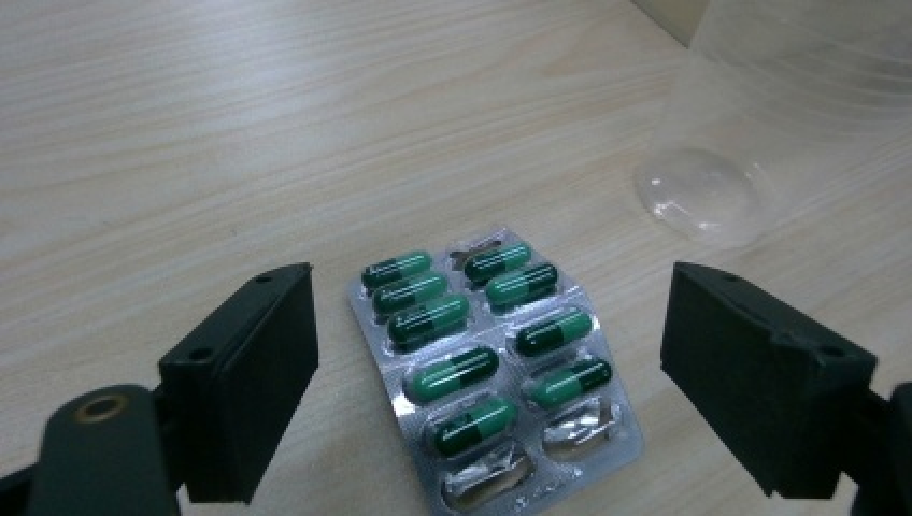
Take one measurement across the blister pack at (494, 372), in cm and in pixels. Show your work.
Real size: about 5.9 cm
Endpoints: (393, 412), (602, 330)
Apparent size = sqrt((602 - 393)^2 + (412 - 330)^2) = 225 px
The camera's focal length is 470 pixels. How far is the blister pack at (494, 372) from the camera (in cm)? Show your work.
Distance = focal length * real size / apparent size = 470 * 5.9 / 225 = 12.3 cm
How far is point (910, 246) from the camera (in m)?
0.17
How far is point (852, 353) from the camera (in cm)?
6.1
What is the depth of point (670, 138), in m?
0.15
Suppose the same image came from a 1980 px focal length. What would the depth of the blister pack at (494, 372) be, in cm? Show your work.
Distance = focal length * real size / apparent size = 1980 * 5.9 / 225 = 51.9 cm
